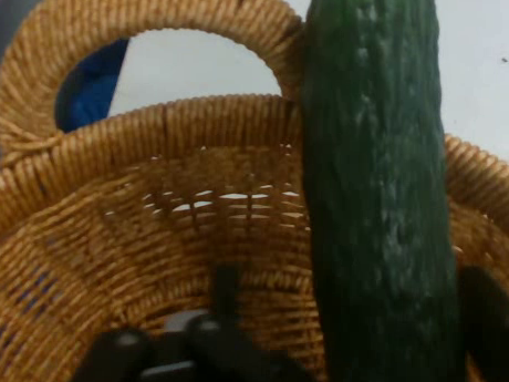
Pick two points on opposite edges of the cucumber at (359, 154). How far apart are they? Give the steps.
Real size ≈ 3.7 cm
Opposite edges: (303, 159), (443, 148)
Apparent size = √((443 - 303)² + (159 - 148)²) = 140 px
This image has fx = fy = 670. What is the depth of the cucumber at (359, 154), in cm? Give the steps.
Depth = focal length × real size / apparent size = 670 × 3.7 / 140 = 17.7 cm
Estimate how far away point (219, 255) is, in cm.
27.2
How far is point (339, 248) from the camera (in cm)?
17.8
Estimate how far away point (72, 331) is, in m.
0.267
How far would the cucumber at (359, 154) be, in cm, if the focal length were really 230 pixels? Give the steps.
Depth = focal length × real size / apparent size = 230 × 3.7 / 140 = 6.1 cm
